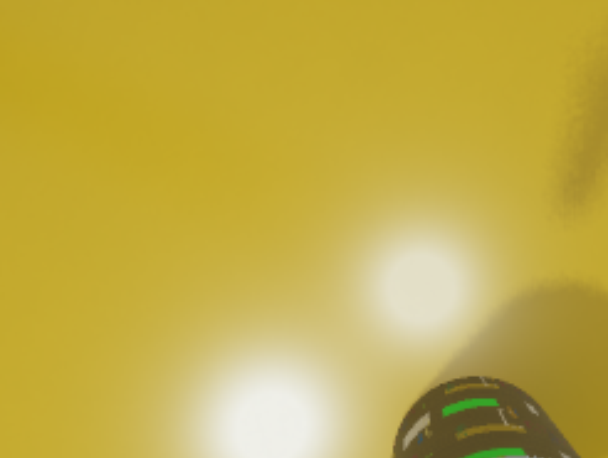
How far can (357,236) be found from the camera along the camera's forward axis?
32.3cm

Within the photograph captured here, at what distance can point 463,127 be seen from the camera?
31.8 centimetres

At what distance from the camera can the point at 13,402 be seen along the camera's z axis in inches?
13.38

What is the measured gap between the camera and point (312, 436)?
1.069ft

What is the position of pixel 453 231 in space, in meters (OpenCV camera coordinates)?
(0.058, 0.001, 0.319)

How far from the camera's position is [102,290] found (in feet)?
1.100

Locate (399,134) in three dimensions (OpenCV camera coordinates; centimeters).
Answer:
(3.7, -3.6, 32.1)

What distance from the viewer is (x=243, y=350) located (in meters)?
0.329

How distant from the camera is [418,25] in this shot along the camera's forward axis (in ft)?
1.051

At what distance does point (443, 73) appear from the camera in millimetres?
319

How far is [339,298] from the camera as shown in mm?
324
